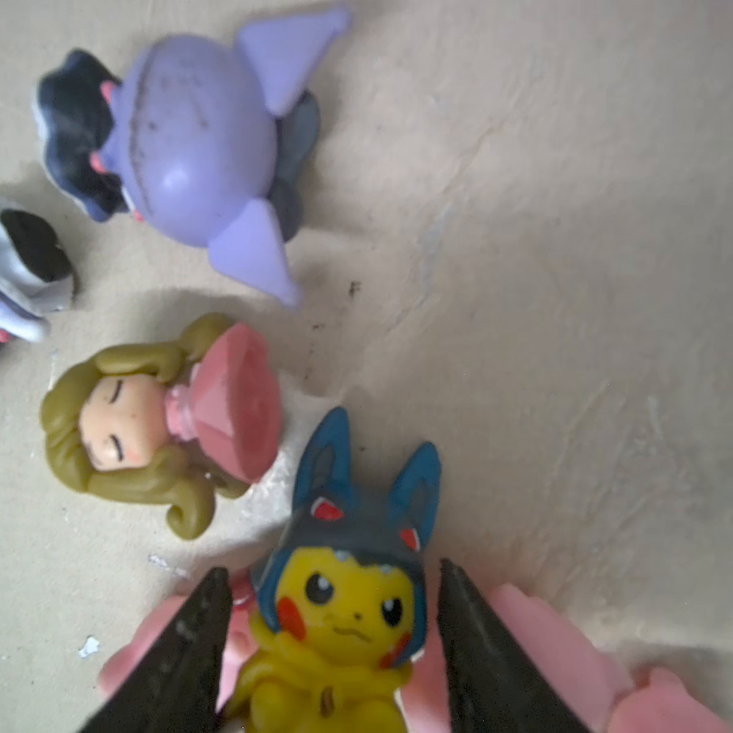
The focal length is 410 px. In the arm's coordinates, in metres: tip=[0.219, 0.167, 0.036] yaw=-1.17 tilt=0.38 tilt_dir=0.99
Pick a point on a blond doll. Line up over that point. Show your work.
Blond doll: pixel (136, 419)
Going straight down, the gripper lands at: (331, 597)
Offset right in the picture: about -0.041 m
Offset up in the picture: about 0.039 m
Picture right, in the arm's axes = (cos(yaw), sin(yaw)) = (cos(-1.17), sin(-1.17)) = (0.390, -0.921)
Picture up, in the arm's axes = (-sin(yaw), cos(yaw)) = (0.921, 0.390)
Move = offset right * picture right + offset up * picture up = -0.041 * (0.390, -0.921) + 0.039 * (0.921, 0.390) = (0.020, 0.053) m
Target = tip + move = (0.219, 0.167) + (0.020, 0.053) = (0.239, 0.220) m
Length of the move = sqrt(0.020^2 + 0.053^2) = 0.057 m
Already lined up (within 0.02 m)? 0.057 >= 0.02, so no
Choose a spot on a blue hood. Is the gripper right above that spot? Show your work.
Blue hood: pixel (348, 523)
Going straight down, the gripper lands at: (331, 597)
Offset right in the picture: about 0.005 m
Offset up in the picture: about 0.019 m
Picture right, in the arm's axes = (cos(yaw), sin(yaw)) = (cos(-1.17), sin(-1.17)) = (0.390, -0.921)
Picture up, in the arm's axes = (-sin(yaw), cos(yaw)) = (0.921, 0.390)
Move = offset right * picture right + offset up * picture up = 0.005 * (0.390, -0.921) + 0.019 * (0.921, 0.390) = (0.019, 0.003) m
Target = tip + move = (0.219, 0.167) + (0.019, 0.003) = (0.238, 0.170) m
Length of the move = sqrt(0.019^2 + 0.003^2) = 0.019 m
Lined up (within 0.02 m)? 0.019 < 0.02, so yes
